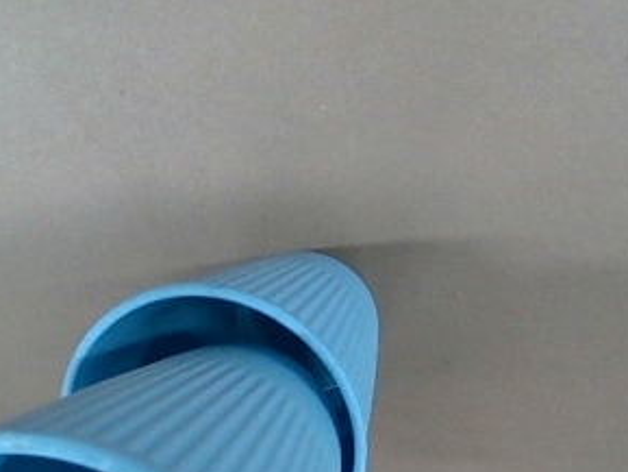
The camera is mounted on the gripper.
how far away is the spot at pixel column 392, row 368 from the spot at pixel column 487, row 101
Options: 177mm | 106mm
106mm
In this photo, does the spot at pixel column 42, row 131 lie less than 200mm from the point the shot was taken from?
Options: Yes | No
No
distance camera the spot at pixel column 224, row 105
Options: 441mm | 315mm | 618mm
315mm
